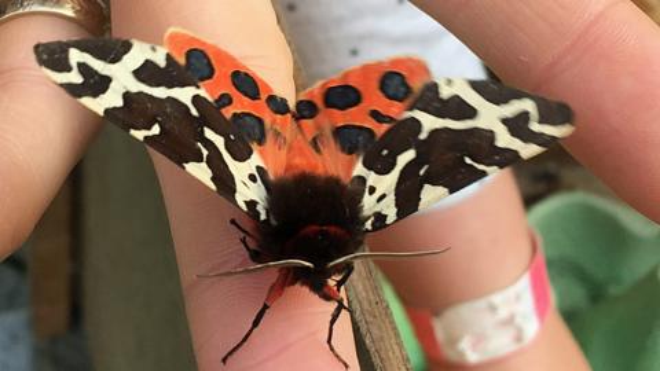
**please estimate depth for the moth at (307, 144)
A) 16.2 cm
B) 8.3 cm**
A) 16.2 cm

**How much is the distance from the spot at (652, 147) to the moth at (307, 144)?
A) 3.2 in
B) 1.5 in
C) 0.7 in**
B) 1.5 in

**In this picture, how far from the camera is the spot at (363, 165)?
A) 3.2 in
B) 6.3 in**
B) 6.3 in

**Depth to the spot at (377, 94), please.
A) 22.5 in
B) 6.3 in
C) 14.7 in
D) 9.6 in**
B) 6.3 in

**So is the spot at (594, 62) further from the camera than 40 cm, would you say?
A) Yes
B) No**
B) No

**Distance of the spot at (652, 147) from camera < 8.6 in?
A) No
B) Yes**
B) Yes

